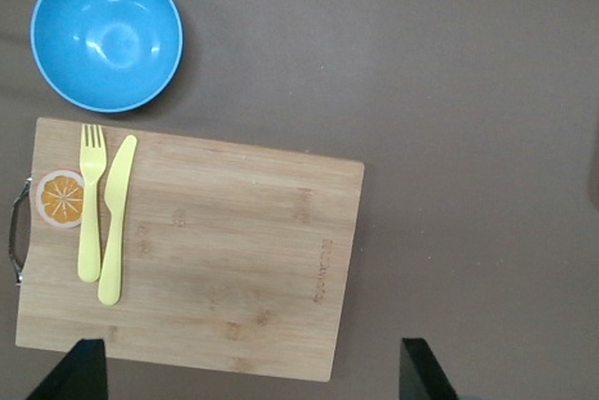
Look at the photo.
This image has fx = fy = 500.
Where's the orange near (59, 190) relative to you, gripper frame, all three ways, in cm? Leave out the unit. Positive means right and down and forward.
(-21.5, -0.3, +33.2)

In this wrist-cam shot, is the cutting board near (239, 229) on the left or the right side of the fingers?
left

How far forward until the jaws are level with the cutting board near (239, 229), in cm? Leave out the unit.
34.4

